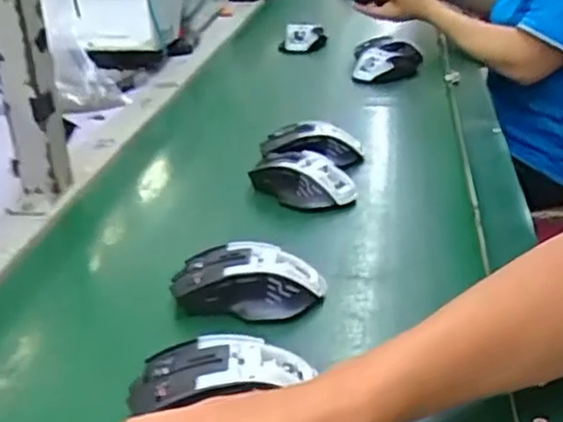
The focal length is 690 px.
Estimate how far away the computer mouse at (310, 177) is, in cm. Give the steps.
Opposite edges: (251, 182), (354, 182)
True size: about 10.6 cm
Size in the image = 354 - 251 = 103 px
Distance = focal length * true size / size in the image = 690 * 10.6 / 103 = 71.0 cm
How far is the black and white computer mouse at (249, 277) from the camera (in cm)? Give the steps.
Opposite edges: (170, 283), (326, 283)
True size: about 12.2 cm
Size in the image = 326 - 170 = 156 px
Distance = focal length * true size / size in the image = 690 * 12.2 / 156 = 54.0 cm
